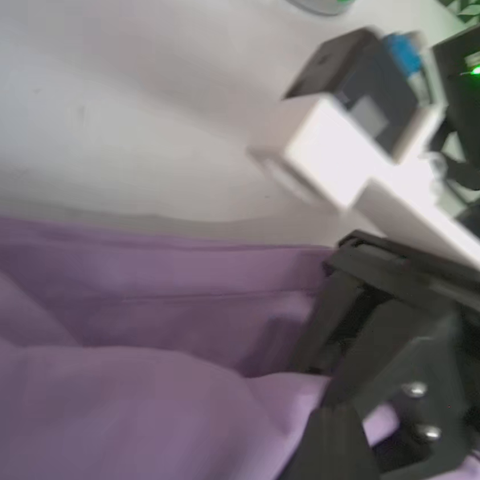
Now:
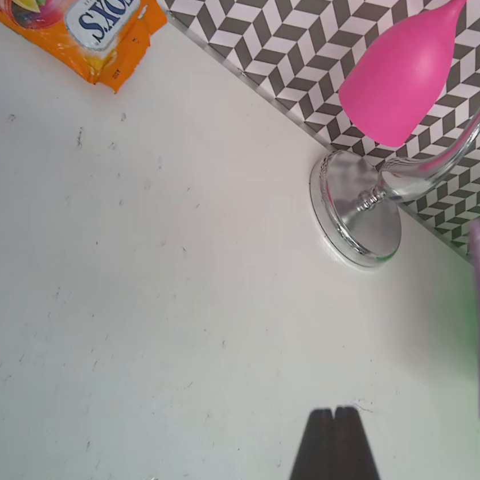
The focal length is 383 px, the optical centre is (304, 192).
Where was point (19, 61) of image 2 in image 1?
out of view
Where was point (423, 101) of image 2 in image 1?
out of view
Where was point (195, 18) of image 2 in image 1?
out of view
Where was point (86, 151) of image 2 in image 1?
out of view
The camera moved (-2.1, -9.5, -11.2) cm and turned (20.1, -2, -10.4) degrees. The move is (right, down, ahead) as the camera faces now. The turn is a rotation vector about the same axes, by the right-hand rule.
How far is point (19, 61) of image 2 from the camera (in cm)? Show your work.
Match in image 1: out of view, so can't triangulate
Depth by eye ~ 29.5 cm
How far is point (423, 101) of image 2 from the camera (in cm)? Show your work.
Match in image 1: out of view, so can't triangulate
Depth by eye ~ 35.5 cm
